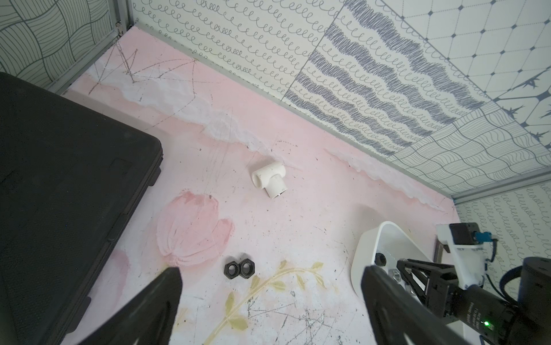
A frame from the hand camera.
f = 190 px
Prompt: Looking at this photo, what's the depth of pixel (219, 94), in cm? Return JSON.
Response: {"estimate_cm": 42.9}

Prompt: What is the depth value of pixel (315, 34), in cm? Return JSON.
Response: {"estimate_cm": 39.6}

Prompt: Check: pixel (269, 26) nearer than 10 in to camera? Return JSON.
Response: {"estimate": false}

